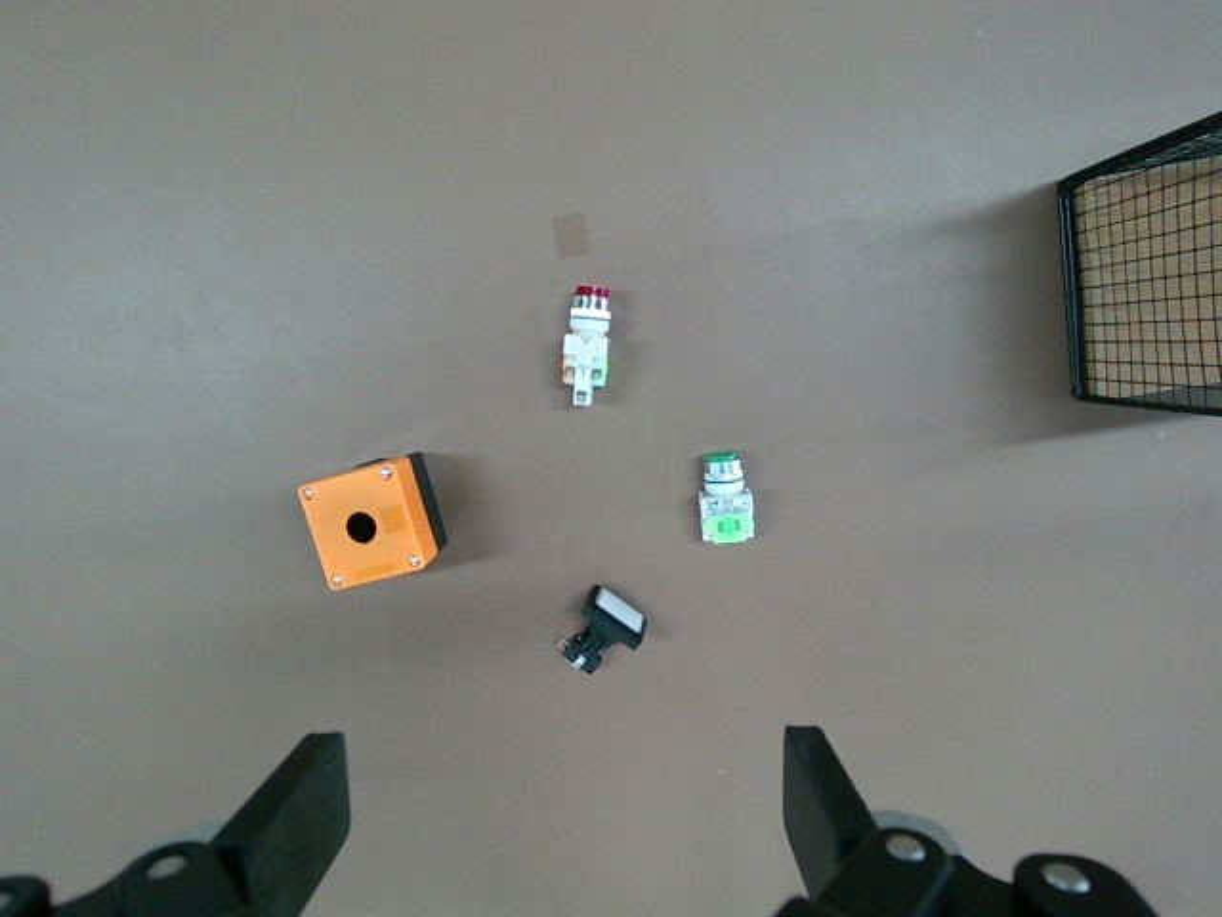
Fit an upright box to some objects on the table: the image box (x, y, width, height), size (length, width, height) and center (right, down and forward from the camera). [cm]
1. orange box: [298, 453, 149, 137]; [8.0, 7.8, 6.4]; [-16.4, 4.1, 53.7] cm

